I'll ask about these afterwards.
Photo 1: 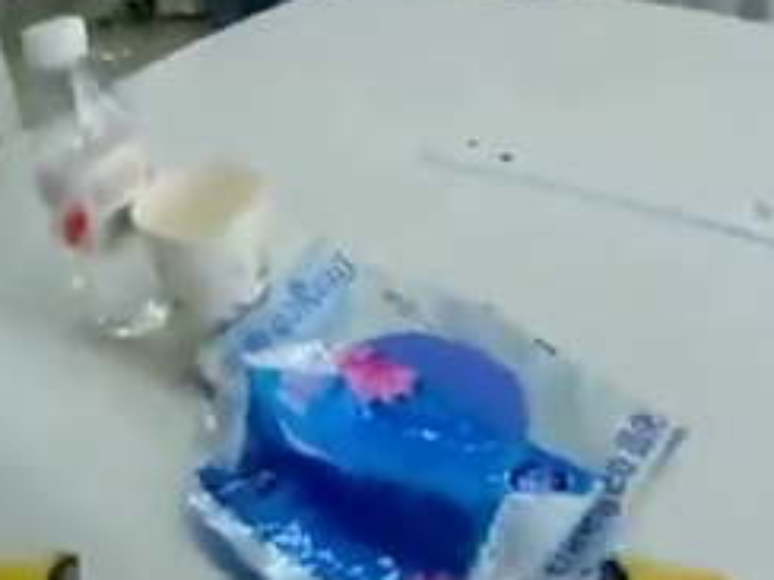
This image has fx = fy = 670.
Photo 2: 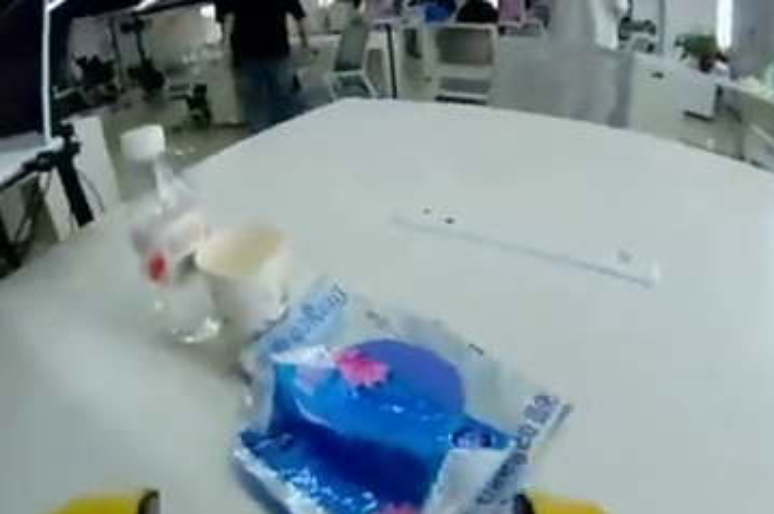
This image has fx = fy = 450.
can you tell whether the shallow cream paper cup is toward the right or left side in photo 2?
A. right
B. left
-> B. left
